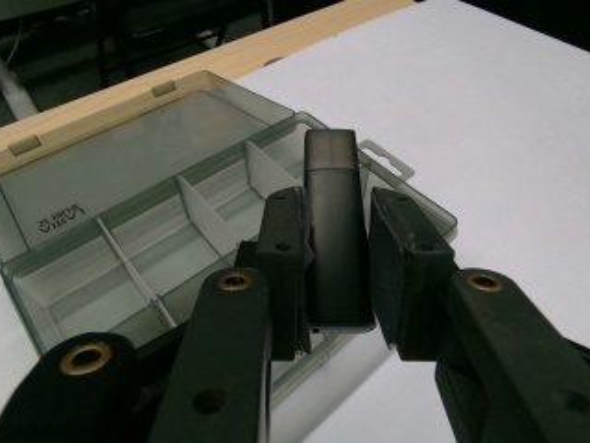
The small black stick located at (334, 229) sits 10.1 centimeters from the camera.
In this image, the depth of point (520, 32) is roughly 43.6 centimeters.
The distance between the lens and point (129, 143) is 30.8 centimeters.
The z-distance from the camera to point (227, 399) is 4.9 centimeters.
